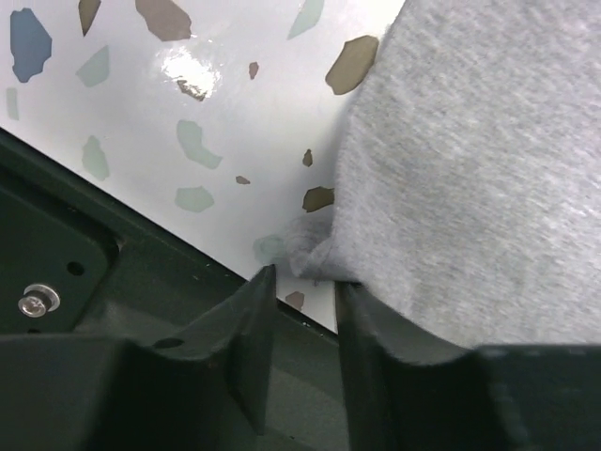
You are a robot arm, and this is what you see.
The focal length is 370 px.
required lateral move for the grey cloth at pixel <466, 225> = Right.
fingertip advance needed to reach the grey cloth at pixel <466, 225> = 0.3 inches.
